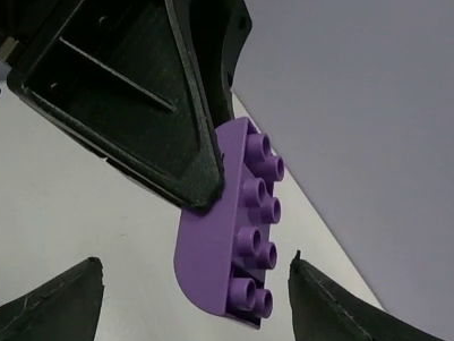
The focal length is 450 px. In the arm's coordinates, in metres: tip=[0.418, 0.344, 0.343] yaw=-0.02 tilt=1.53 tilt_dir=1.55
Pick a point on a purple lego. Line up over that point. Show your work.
Purple lego: at (237, 228)
Spot straight below the gripper: (193, 269)
Gap right in the image ≈ 0.007 m
Gap up in the image ≈ -0.001 m
Image right, in the arm's axes = (cos(yaw), sin(yaw)) = (cos(-0.02), sin(-0.02)) = (1.000, -0.020)
Image up, in the arm's axes = (-sin(yaw), cos(yaw)) = (0.020, 1.000)
Move = gap right · image right + gap up · image up = 0.007 · (1.000, -0.020) + (-0.001) · (0.020, 1.000) = (0.007, -0.001) m
Target = tip + move = (0.418, 0.344) + (0.007, -0.001) = (0.425, 0.343) m
Length of the move = √(0.007² + (-0.001)²) = 0.007 m
Already lined up (within 0.02 m)? 0.007 < 0.02, so yes
